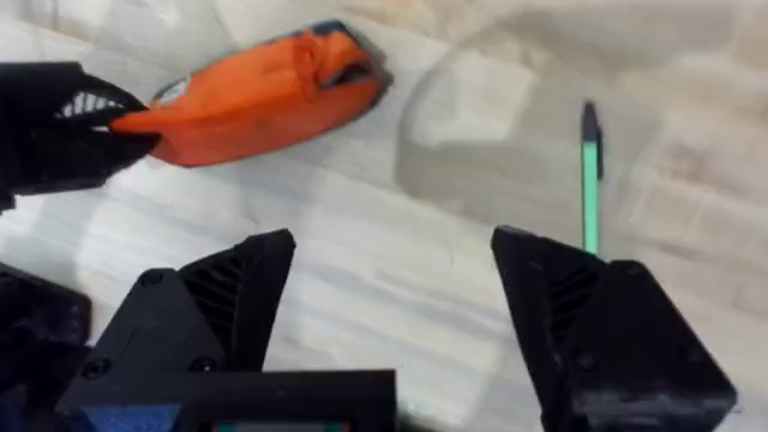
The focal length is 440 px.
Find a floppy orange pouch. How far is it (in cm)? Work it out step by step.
Location: (281, 91)
Edge pixels: (232, 55), (267, 150)
Size in pixels = √((267 − 232)² + (150 − 55)²) = 101 px
Real size ≈ 7.7 cm
Depth = focal length × real size / size in pixels = 440 × 7.7 / 101 = 33.5 cm
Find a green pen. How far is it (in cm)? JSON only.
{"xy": [591, 126], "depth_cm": 35.6}
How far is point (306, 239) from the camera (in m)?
0.444
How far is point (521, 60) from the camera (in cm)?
35.7
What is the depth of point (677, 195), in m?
0.367
